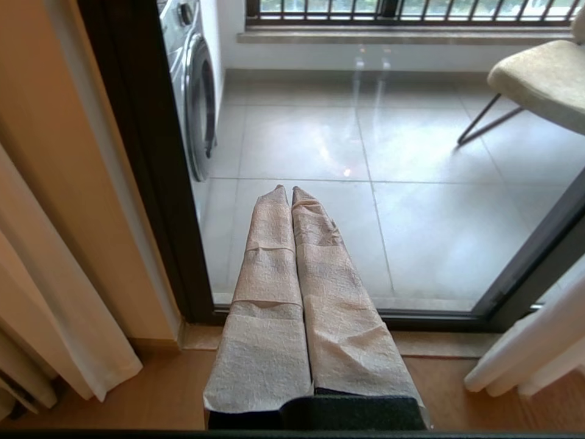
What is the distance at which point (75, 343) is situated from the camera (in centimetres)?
89.8

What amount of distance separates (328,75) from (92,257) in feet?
5.484

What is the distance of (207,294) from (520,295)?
0.858m

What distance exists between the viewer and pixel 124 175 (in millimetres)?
743

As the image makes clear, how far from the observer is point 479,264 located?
4.682 feet

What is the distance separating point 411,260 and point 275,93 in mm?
1126

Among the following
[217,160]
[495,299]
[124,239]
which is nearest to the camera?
[124,239]

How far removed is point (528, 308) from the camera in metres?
1.177

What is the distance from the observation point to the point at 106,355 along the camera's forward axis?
100.7cm

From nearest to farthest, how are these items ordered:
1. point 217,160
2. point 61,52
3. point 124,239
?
point 61,52 < point 124,239 < point 217,160

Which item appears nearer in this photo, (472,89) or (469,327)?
(469,327)

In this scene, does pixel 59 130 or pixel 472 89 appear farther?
pixel 472 89

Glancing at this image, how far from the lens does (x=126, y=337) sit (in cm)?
112.2

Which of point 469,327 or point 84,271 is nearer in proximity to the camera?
point 84,271

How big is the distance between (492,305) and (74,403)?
4.105ft

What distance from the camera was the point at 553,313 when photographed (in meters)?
0.852

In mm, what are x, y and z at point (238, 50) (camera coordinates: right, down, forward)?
(-263, -825, 1974)

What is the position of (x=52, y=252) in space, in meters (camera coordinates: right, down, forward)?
(-0.446, 0.062, 0.707)

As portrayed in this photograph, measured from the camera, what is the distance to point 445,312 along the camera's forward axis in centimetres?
129.2

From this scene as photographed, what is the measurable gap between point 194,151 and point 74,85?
617mm

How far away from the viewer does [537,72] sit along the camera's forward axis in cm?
162.8

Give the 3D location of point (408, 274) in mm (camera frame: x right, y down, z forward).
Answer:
(400, 196, 1411)

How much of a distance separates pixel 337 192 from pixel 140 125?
3.450 ft
